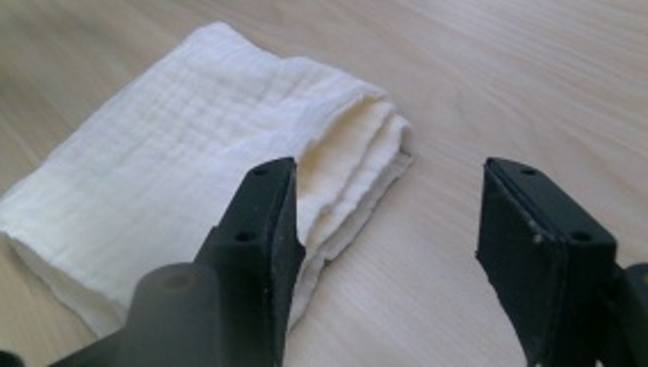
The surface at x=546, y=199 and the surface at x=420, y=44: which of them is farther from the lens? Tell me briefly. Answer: the surface at x=420, y=44
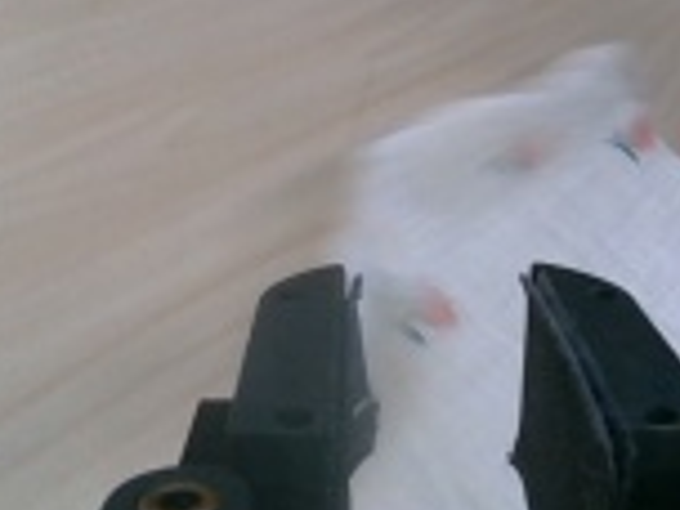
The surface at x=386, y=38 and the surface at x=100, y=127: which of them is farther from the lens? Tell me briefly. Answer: the surface at x=386, y=38
